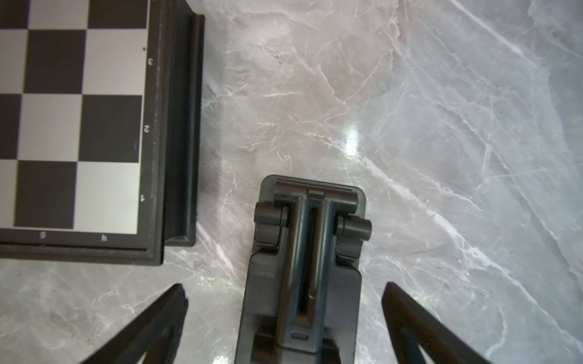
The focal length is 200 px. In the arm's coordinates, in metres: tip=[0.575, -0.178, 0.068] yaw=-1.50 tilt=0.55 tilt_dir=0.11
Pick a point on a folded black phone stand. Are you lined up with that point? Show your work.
Folded black phone stand: at (303, 267)
Going straight down, the gripper lands at: (286, 279)
Gap right in the picture ≈ 0.009 m
Gap up in the picture ≈ 0.005 m
Picture right, in the arm's axes = (cos(yaw), sin(yaw)) = (cos(-1.50), sin(-1.50)) = (0.071, -0.997)
Picture up, in the arm's axes = (-sin(yaw), cos(yaw)) = (0.997, 0.071)
Move = gap right × picture right + gap up × picture up = 0.009 × (0.071, -0.997) + 0.005 × (0.997, 0.071) = (0.006, -0.009) m
Goal = tip + move = (0.575, -0.178) + (0.006, -0.009) = (0.581, -0.187) m
Distance to move = √(0.006² + (-0.009)²) = 0.011 m
Lined up (within 0.02 m)? 0.011 < 0.02, so yes
